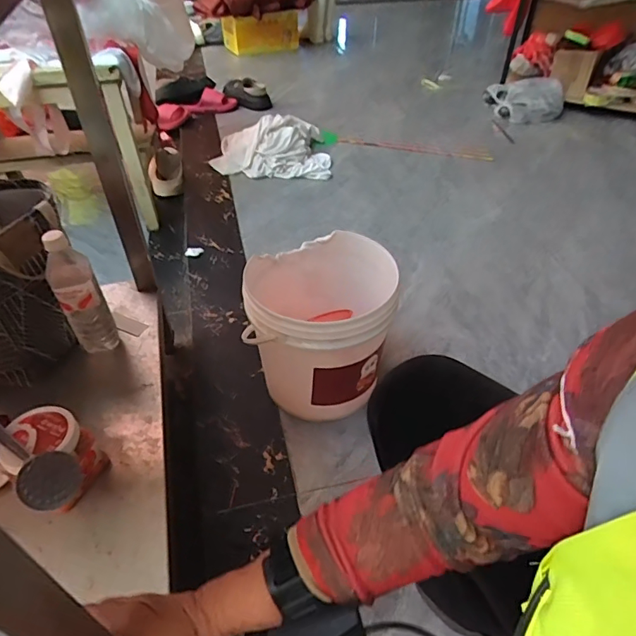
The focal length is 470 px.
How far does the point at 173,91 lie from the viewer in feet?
7.158

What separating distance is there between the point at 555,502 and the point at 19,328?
2.495 ft

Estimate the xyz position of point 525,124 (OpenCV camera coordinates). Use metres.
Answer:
(0.963, -0.899, 2.206)

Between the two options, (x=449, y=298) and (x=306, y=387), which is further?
(x=449, y=298)

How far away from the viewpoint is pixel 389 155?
1.851 meters

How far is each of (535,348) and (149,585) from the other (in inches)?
35.11

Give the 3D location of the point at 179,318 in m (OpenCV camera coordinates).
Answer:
(-0.348, 0.002, 1.195)

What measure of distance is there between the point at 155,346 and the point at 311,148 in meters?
1.291

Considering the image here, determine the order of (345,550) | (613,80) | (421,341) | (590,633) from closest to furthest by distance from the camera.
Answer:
(590,633) → (345,550) → (421,341) → (613,80)

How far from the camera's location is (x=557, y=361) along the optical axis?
3.405ft

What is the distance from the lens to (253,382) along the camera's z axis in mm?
975

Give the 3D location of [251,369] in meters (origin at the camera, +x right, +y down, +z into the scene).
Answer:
(-0.139, 0.109, 1.000)

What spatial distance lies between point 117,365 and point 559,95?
2.435 metres

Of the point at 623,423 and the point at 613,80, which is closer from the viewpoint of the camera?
the point at 623,423

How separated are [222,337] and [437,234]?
748mm

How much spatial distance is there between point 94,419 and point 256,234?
81.8cm

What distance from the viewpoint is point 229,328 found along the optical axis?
1102mm

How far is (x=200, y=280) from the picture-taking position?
1240mm

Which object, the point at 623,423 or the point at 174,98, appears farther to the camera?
the point at 174,98

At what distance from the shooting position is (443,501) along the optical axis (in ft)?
1.111

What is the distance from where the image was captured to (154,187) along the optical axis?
5.671ft

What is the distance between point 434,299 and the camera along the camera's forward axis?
48.51 inches

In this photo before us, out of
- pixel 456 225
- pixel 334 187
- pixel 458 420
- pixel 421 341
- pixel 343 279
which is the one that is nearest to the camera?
pixel 458 420
